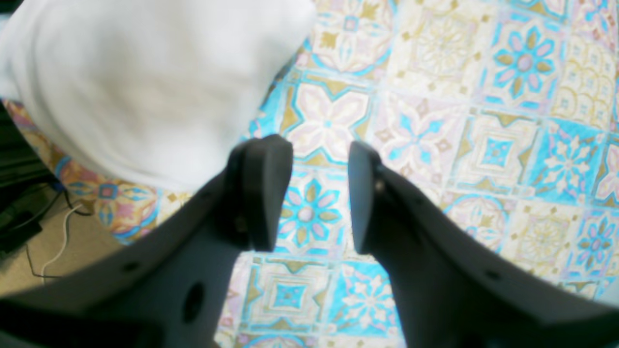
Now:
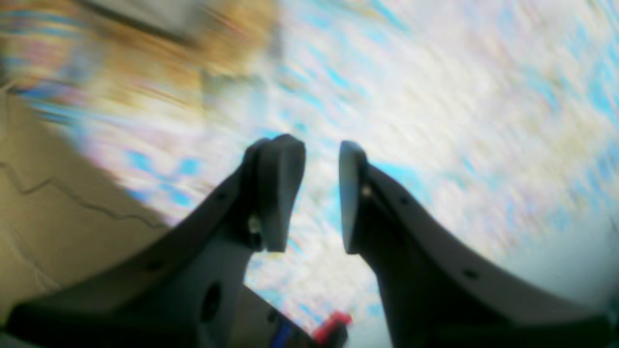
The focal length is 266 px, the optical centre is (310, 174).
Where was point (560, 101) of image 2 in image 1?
[504, 195]
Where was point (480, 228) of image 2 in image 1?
hidden
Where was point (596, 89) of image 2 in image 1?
[535, 181]
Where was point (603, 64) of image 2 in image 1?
[528, 163]
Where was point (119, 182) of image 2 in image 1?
hidden
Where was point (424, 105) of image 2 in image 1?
hidden
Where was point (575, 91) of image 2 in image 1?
[514, 186]
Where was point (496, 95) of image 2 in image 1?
[442, 198]
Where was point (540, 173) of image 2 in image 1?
[520, 256]
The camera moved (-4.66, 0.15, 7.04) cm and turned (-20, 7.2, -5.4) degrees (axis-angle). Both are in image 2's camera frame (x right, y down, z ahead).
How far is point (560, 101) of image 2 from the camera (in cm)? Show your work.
In image 1: (504, 195)
Lens distortion: small
Without the rotation = (504, 195) rotated by (20, -7.2, 5.4) degrees = (462, 118)
Disparity in x = 462 - 560 = -98 px
Pixels from centre = 462 - 310 = 152 px
Depth = (focal length × move right - pixels from centre × move ahead) / disparity = (266 × (-4.66) - 152 × 7.04) / (-98) = (-1239.56 - 1070.08) / (-98) = -2309.64 / (-98) = 23.6 cm
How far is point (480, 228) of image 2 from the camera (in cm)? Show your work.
In image 1: hidden, so can't triangulate
Depth ≈ 30.1 cm
